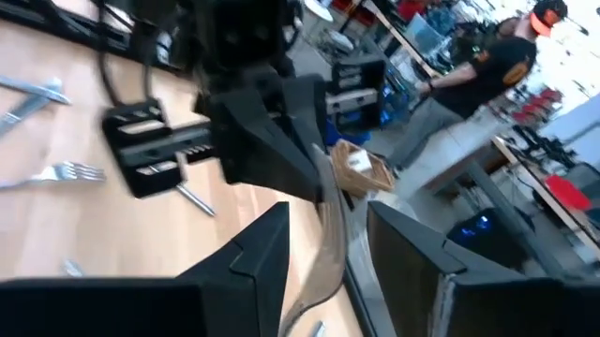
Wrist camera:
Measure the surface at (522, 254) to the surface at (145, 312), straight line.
2.95 metres.

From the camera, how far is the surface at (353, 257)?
1.74 metres.

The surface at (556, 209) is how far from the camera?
2.30 metres.

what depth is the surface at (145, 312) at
0.03 metres.

